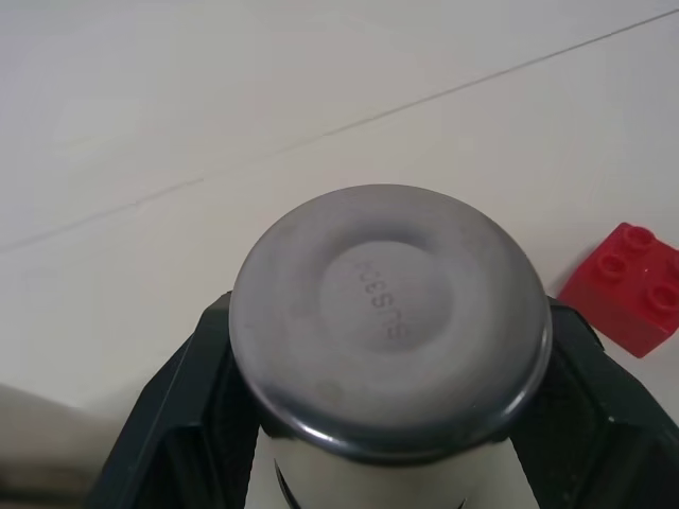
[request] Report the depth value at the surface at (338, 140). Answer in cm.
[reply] I'd say 22.3 centimeters.
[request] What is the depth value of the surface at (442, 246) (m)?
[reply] The camera is 0.066 meters from the surface at (442, 246).
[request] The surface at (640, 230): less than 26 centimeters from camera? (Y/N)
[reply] Y
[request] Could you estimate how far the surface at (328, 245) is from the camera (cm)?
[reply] Approximately 6.8 centimeters.
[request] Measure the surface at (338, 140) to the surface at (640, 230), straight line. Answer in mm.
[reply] My estimate is 142 millimeters.
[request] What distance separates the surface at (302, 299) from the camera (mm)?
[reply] The surface at (302, 299) sits about 63 millimeters away.
